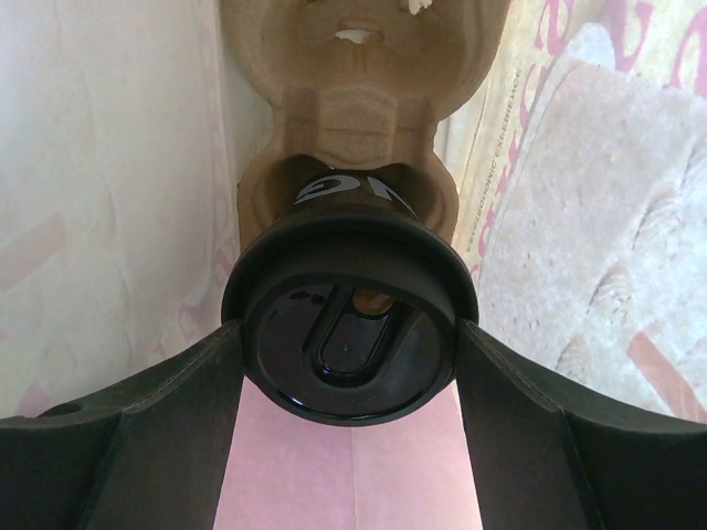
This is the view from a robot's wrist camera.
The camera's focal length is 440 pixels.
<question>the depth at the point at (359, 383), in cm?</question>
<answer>14.8 cm</answer>
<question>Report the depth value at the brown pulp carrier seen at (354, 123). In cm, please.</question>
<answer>16.7 cm</answer>
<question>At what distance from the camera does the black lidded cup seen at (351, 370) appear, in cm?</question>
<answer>14.9 cm</answer>
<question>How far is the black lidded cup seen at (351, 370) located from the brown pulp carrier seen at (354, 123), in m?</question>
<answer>0.093 m</answer>
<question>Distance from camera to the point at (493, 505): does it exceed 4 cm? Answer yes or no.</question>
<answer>yes</answer>
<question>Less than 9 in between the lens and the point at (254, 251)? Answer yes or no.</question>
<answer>yes</answer>
